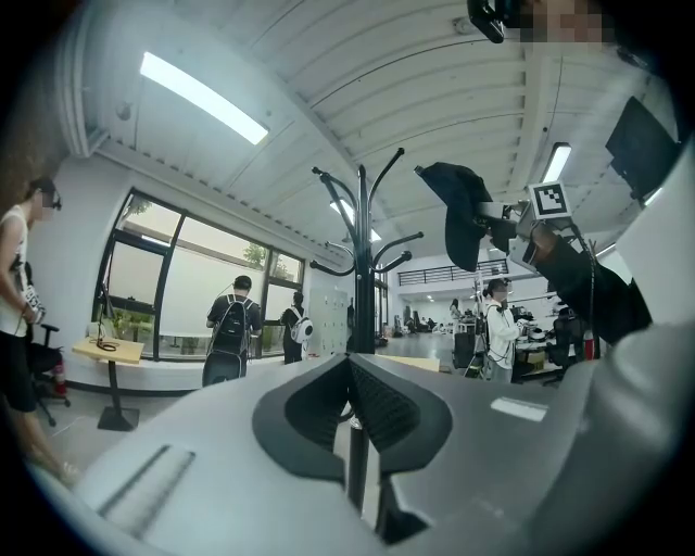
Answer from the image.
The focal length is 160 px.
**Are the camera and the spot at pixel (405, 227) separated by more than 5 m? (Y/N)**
N

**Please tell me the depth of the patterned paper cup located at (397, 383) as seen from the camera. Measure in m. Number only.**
Not in view

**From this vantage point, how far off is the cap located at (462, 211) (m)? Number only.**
0.29

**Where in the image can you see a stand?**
(361, 270)

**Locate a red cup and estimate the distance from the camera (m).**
Red cup not found

